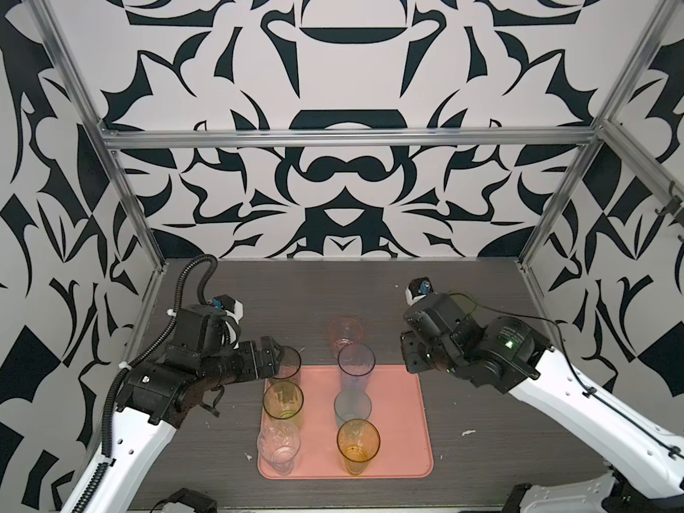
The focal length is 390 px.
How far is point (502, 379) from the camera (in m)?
0.457
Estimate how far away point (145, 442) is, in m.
0.436
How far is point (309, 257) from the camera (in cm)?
127.4
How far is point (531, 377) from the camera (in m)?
0.439
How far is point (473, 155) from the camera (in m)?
1.023
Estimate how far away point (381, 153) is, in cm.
101.8
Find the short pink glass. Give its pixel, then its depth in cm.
(344, 335), 103.7 cm
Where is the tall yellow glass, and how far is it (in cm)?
(355, 446), 85.4 cm
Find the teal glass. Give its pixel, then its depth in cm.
(349, 403), 85.0 cm
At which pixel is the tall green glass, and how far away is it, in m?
(282, 400), 0.872 m
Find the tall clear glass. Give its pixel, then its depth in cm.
(279, 447), 85.0 cm
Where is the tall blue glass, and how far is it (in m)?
(355, 377), 0.862 m
